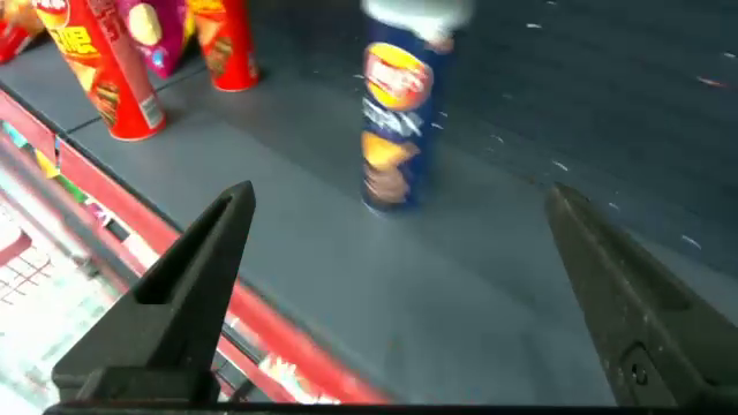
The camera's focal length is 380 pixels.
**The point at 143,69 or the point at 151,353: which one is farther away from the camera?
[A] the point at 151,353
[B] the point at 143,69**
B

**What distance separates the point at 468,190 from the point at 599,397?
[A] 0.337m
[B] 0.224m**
B

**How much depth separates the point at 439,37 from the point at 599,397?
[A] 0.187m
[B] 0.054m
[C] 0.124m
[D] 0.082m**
B

